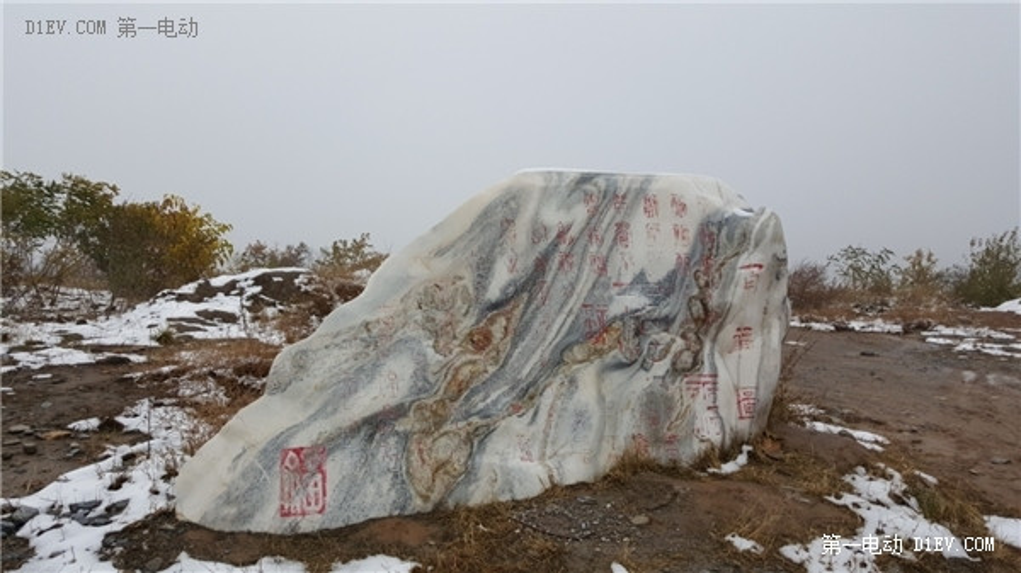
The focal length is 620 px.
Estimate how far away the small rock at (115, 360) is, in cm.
647.7
